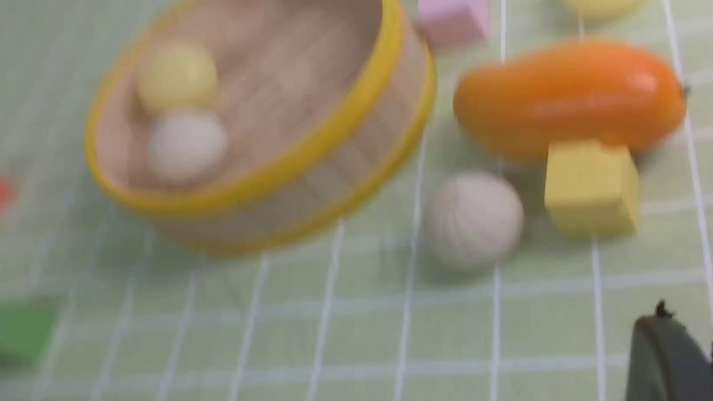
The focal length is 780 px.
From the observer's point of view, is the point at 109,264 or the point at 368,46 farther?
the point at 109,264

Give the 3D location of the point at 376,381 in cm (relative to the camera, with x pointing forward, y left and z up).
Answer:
(42.0, -1.1, -9.7)

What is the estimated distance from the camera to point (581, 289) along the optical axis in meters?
0.389

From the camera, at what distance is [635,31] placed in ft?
1.550

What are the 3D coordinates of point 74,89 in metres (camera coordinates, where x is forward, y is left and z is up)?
(0.760, 0.269, 0.106)

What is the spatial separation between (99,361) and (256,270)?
13.1 centimetres

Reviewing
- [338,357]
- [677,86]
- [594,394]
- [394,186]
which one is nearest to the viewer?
[594,394]

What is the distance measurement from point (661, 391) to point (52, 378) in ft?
1.790

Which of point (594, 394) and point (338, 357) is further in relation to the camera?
point (338, 357)

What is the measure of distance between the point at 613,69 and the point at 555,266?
10.4 cm

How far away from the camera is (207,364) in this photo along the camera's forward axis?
495 millimetres

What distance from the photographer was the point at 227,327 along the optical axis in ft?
1.649

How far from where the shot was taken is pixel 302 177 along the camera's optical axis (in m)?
0.457

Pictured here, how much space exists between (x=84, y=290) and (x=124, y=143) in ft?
0.396

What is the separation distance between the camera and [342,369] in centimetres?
43.6

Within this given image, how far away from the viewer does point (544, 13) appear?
520 mm

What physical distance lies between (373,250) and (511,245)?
96mm

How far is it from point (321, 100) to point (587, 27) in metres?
0.184

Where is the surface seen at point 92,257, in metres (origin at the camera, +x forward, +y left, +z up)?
(0.618, 0.204, -0.044)

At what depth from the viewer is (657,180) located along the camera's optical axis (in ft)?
1.320

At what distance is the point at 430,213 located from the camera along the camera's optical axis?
0.429 m

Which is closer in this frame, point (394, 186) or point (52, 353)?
point (394, 186)

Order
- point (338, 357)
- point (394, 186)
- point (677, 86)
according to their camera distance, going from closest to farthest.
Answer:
point (677, 86)
point (338, 357)
point (394, 186)
